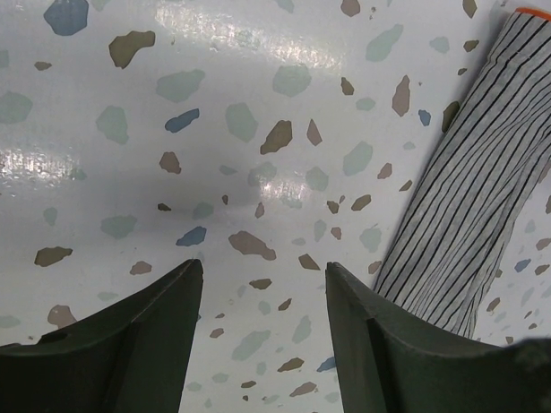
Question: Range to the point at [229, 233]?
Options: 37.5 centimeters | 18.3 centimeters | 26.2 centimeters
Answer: 18.3 centimeters

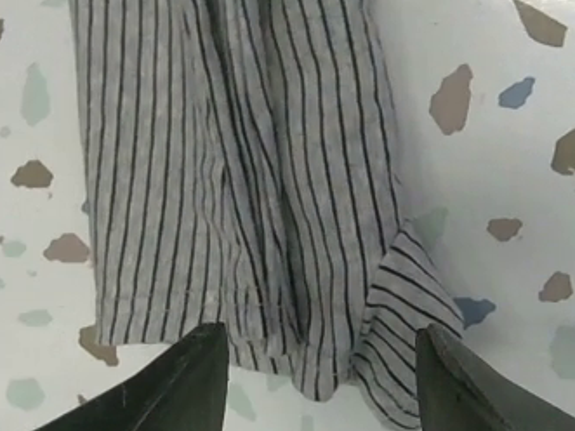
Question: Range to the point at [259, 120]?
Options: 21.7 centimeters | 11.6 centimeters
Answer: 21.7 centimeters

